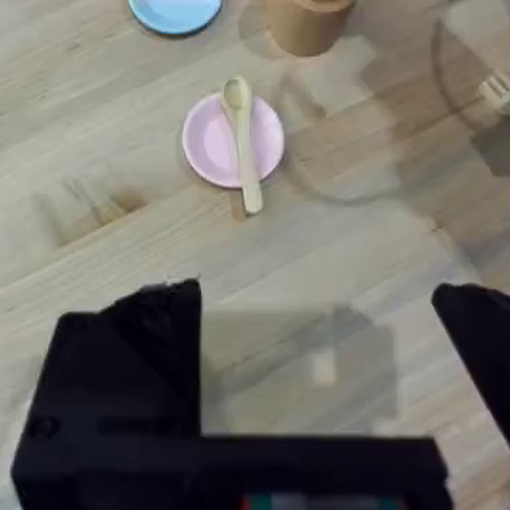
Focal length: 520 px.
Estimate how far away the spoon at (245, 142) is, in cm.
41.6
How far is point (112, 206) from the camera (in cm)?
40.0
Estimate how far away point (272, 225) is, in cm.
40.2
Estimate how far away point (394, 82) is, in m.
0.426
